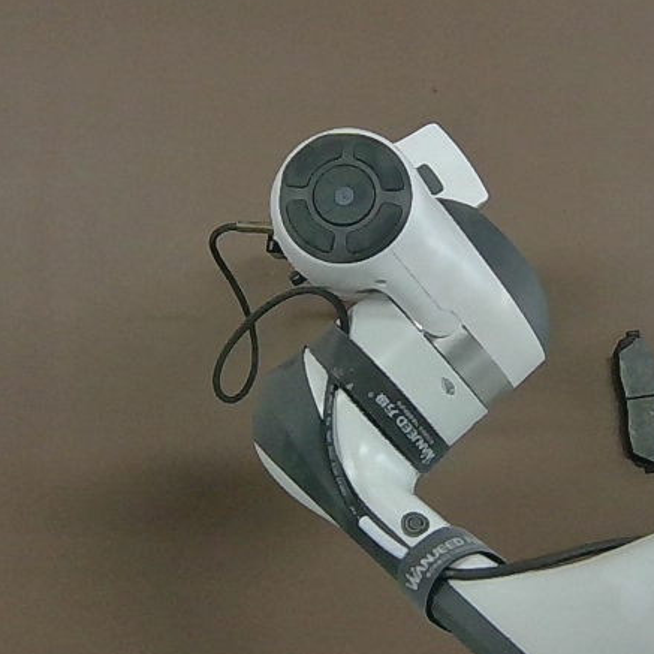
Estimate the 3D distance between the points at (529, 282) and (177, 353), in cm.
40.6
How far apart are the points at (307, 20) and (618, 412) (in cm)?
43.9
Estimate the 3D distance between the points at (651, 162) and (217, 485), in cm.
46.3
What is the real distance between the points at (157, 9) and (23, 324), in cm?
30.0
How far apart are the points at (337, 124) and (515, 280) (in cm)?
38.2
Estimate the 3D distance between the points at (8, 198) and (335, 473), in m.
0.498
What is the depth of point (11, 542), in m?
0.845
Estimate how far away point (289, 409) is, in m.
0.554
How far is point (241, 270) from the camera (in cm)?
88.3
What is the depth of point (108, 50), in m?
0.901
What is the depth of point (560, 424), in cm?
86.3
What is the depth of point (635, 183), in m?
0.893
